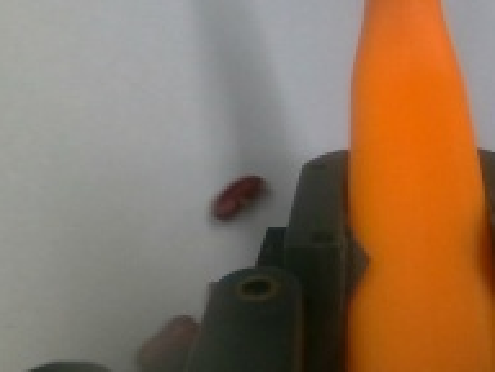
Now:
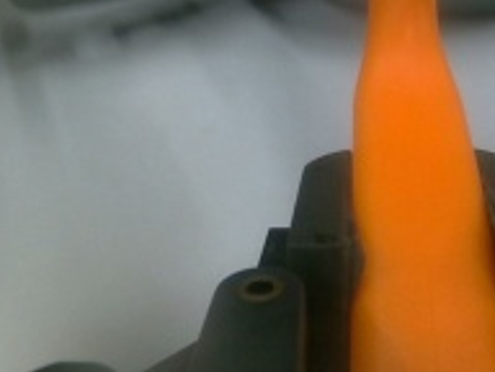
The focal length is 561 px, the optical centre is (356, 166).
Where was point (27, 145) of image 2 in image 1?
out of view
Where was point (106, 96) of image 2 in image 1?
out of view
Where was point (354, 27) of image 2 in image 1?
out of view
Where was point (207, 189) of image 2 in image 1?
out of view
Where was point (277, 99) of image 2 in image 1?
out of view
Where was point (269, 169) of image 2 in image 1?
out of view
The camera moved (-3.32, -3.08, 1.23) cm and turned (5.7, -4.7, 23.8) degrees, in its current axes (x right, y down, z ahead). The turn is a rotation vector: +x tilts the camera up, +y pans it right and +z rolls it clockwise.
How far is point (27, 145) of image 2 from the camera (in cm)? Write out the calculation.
Same point in image 1: out of view, so can't triangulate
Depth by eye ≈ 22.1 cm
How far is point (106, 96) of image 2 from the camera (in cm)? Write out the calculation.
Same point in image 1: out of view, so can't triangulate
Depth by eye ≈ 23.7 cm
